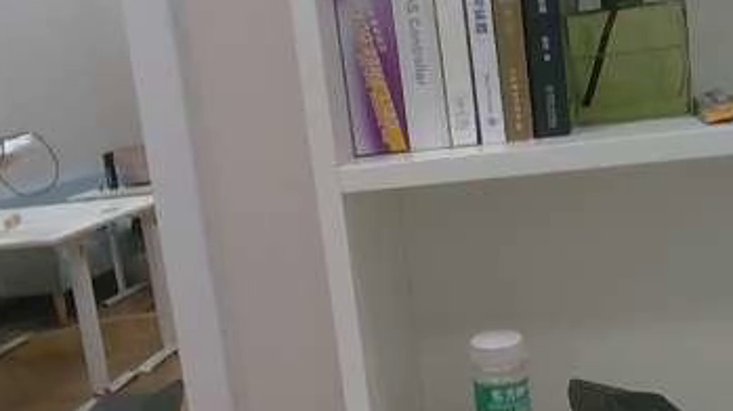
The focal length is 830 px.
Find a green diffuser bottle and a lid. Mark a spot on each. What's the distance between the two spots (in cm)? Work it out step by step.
Green diffuser bottle: at (641, 70), depth ≈ 63.6 cm
Lid: at (496, 351), depth ≈ 60.1 cm
Gap in the image plane ≈ 24.3 cm
Depth gap = 63.6 - 60.1 = 3.5 cm
Straight-line distance = √(gap in the image plane² + depth gap²) = √(24.3² + 3.5²) = 24.6 cm
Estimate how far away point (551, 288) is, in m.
0.807
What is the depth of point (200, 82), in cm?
85.9
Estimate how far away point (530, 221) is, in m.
0.800
